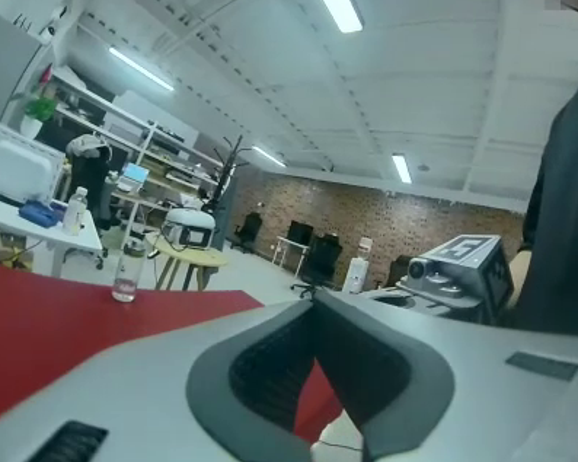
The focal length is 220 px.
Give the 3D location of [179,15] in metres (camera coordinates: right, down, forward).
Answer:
(-1.401, -2.455, 1.722)

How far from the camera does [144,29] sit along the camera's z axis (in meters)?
2.035

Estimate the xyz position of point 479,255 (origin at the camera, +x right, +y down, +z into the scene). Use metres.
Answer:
(0.175, 0.031, 0.164)

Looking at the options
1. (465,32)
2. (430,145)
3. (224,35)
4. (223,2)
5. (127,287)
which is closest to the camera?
(127,287)

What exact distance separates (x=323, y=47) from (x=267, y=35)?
67.6 cm

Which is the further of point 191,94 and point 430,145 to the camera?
point 191,94

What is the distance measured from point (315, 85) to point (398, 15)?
148.6 centimetres

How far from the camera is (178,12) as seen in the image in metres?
1.681

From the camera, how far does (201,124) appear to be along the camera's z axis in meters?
4.500

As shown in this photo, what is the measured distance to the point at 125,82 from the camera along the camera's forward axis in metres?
3.297

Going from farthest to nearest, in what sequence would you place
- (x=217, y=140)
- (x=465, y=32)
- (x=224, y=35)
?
(x=217, y=140), (x=224, y=35), (x=465, y=32)

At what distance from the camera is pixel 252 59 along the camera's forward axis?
231.6 centimetres

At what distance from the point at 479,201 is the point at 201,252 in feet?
16.204

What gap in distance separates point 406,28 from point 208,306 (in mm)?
2418

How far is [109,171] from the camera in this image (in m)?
2.797

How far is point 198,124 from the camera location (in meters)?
4.475

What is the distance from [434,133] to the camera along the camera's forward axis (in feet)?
8.480

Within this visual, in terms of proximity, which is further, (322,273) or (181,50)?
(322,273)

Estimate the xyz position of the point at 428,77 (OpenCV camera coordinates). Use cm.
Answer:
(147.1, -157.4, 167.6)

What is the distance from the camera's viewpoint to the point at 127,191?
8.887 feet

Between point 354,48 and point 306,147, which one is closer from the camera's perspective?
point 354,48

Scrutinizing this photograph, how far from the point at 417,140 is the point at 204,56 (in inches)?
134.64

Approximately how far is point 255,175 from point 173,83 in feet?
11.669
